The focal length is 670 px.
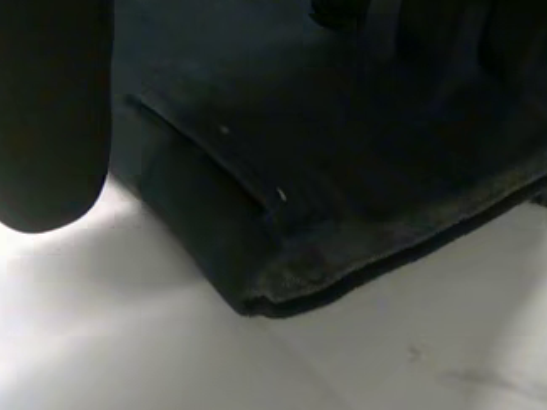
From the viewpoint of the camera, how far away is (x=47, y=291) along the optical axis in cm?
13.5

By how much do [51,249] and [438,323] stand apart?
0.09 meters

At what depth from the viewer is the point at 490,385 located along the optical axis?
14.2 centimetres

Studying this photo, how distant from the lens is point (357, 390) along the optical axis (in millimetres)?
133

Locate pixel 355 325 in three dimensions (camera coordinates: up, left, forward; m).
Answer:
(-0.026, -0.018, 0.144)

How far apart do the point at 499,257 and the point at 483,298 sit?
0.056 feet

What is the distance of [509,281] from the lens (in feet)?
0.55

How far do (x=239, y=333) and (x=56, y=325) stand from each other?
0.113 feet

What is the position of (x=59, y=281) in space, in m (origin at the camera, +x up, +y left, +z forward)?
(-0.015, 0.042, 0.137)

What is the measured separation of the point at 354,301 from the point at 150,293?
0.144 feet

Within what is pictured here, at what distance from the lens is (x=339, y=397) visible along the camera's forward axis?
13.2 cm

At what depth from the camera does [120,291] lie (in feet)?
0.45

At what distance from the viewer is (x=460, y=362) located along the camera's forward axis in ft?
0.47

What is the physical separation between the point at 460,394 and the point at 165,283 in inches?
2.61

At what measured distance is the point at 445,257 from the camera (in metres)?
0.17

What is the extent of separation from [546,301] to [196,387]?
9.3 cm

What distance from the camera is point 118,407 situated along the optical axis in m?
0.12

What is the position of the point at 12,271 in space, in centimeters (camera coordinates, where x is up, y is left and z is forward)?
(-1.3, 5.1, 13.7)
